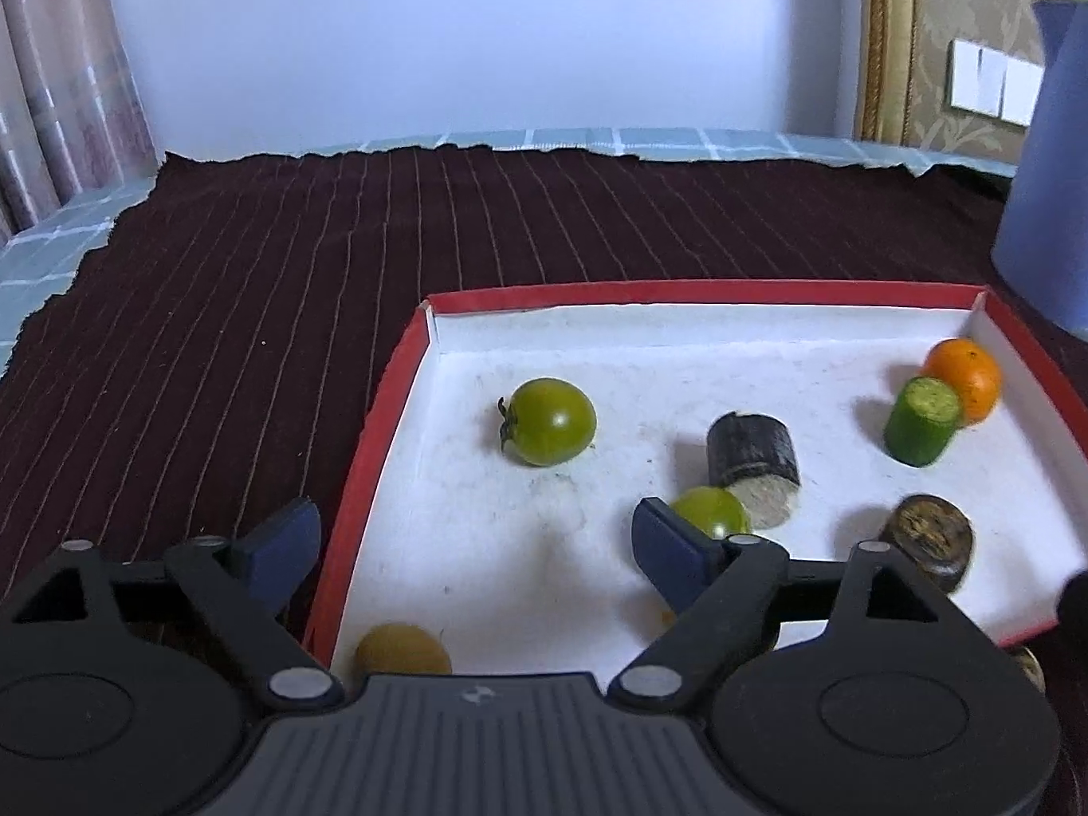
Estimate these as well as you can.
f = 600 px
Query: Picture-wise, does getting the tray at pixel (507, 558) to the dark striped cloth at pixel (202, 378) require moving it down or up?
Result: up
Query: Left or right: which way does the green tomato at pixel (551, 422) travel to reach the orange at pixel (954, 360) in this shot?
Result: right
Query: Picture the camera frozen in place: which way must the dark striped cloth at pixel (202, 378) move to reach the horizontal centre of the image?
Result: right
